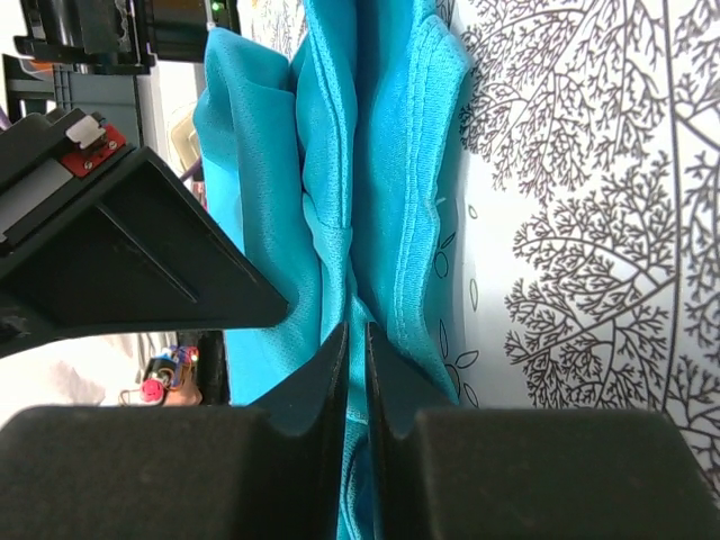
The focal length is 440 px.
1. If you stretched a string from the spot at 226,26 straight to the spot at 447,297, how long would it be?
About 35.3 centimetres
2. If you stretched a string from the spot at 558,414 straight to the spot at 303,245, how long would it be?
About 14.6 centimetres
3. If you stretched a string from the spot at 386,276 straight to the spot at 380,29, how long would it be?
About 7.0 centimetres
